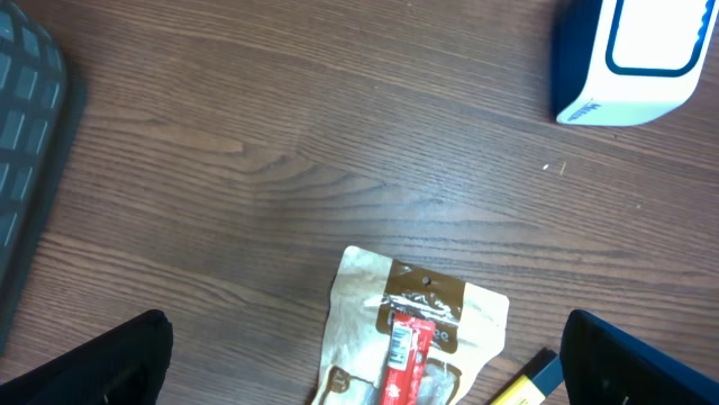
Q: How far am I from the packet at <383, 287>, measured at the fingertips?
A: 0.224 metres
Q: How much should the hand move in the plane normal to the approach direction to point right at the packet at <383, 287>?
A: 0.019 metres to the right, 0.132 metres down
